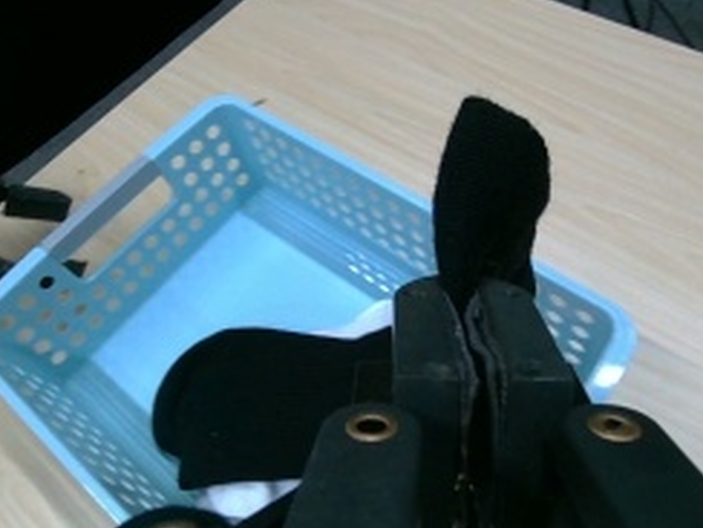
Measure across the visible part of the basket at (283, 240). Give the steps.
Actual span ~ 20.8 cm
Edges: (44, 442), (342, 154)
Apparent span = sqrt((342 - 44)**2 + (442 - 154)**2) = 414 px
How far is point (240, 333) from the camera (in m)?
0.373
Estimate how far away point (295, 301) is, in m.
0.406
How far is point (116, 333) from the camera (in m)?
0.411
